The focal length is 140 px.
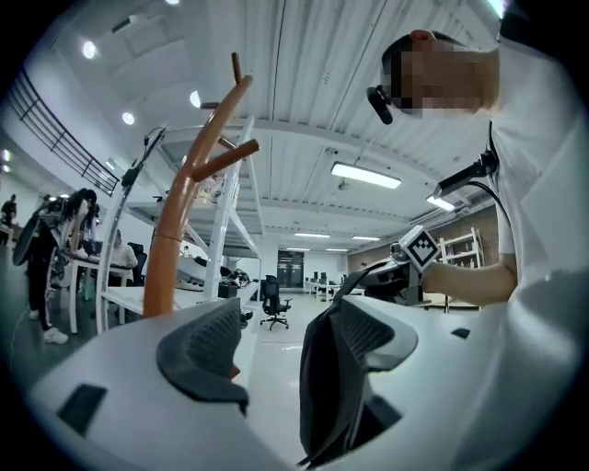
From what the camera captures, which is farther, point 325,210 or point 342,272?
point 342,272

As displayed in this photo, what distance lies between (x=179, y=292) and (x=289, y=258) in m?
4.382

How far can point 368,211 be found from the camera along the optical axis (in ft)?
11.964

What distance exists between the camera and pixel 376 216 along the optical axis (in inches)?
146.10

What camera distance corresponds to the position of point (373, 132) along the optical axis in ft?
4.712

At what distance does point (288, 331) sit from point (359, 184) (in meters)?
3.339

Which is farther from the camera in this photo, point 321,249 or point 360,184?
point 321,249

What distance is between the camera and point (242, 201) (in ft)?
4.174

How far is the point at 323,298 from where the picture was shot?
469.5 centimetres

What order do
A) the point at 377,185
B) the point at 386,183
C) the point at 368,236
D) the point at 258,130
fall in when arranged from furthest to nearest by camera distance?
the point at 368,236
the point at 377,185
the point at 386,183
the point at 258,130

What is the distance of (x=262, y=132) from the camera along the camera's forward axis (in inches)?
53.43

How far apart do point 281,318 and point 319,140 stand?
11.504ft

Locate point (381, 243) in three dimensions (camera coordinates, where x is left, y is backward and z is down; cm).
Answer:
(-324.5, -464.0, 35.5)

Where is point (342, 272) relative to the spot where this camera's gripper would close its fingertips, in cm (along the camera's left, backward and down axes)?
(-185.7, -490.7, 143.6)

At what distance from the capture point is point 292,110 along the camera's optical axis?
126.1 centimetres

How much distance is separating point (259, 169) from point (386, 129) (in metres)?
2.033

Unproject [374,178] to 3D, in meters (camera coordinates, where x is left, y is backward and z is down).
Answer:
(-1.175, -1.788, -0.819)

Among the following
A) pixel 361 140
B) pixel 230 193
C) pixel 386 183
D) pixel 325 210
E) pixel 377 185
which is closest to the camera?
pixel 230 193

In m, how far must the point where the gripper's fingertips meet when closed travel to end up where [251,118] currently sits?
0.871

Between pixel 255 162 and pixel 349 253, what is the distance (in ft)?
15.117

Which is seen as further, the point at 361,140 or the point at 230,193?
the point at 361,140

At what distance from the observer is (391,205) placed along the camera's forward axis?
3.218 meters

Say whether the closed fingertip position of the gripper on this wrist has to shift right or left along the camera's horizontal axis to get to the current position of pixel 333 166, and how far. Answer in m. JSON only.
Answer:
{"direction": "right", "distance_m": 0.515}

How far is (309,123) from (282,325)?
375.5 cm

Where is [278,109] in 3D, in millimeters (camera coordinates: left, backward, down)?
(172, -1237, -1399)

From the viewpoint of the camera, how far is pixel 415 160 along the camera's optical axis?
1708mm

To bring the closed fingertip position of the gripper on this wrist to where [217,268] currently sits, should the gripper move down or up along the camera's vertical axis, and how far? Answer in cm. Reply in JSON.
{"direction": "down", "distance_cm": 5.7}
